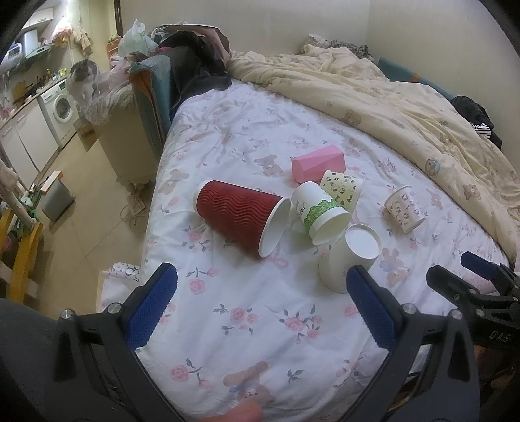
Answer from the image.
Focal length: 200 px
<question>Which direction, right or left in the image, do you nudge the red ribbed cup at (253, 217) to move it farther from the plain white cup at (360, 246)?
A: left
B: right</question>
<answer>A</answer>
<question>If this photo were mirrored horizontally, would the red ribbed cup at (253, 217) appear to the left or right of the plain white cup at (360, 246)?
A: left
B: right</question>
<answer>B</answer>
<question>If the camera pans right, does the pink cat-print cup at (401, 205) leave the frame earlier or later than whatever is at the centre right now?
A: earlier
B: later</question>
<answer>B</answer>
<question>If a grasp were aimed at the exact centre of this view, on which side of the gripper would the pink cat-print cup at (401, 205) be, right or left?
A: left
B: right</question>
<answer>B</answer>
